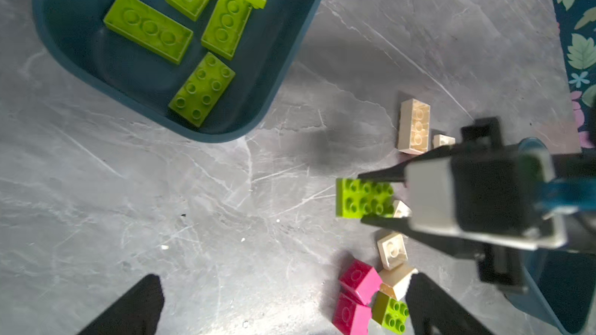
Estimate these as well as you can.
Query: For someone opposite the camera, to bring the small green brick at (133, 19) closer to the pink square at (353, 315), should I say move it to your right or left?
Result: Left
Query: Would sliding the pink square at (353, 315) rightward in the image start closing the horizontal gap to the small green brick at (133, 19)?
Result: No
